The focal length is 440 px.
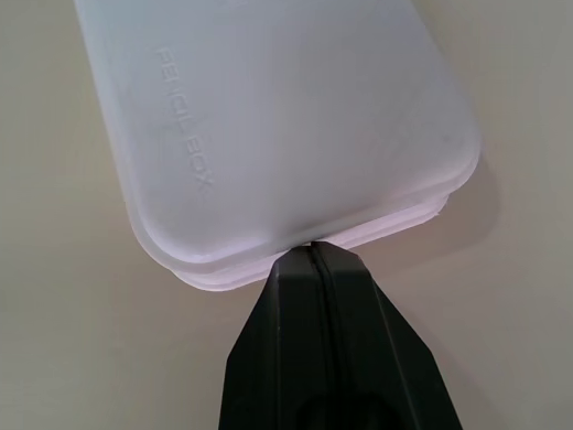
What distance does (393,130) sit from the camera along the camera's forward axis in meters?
0.096

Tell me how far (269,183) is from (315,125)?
17 mm

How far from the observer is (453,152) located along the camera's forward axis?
0.096m

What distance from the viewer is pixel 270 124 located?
9.6 centimetres

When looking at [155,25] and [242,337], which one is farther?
[155,25]

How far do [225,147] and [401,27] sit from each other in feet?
0.173

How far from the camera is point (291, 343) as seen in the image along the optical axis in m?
0.062

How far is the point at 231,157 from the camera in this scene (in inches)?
3.66

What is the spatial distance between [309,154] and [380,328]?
4.2 centimetres

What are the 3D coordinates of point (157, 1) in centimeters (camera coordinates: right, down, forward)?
(-3.1, -5.1, 10.3)

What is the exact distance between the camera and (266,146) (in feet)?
0.309

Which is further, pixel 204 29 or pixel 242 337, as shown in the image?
pixel 204 29

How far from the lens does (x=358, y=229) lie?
0.095 meters

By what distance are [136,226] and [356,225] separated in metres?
0.046

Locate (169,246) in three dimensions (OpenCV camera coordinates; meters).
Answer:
(-0.023, 0.006, 0.086)

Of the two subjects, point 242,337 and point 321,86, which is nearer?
point 242,337

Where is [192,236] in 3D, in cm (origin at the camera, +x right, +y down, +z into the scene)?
(-1.9, 0.4, 8.7)

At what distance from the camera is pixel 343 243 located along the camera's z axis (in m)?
0.098

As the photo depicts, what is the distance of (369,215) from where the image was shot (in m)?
0.092

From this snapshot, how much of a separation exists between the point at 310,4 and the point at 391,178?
0.048 metres

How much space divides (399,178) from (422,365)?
4.2 centimetres
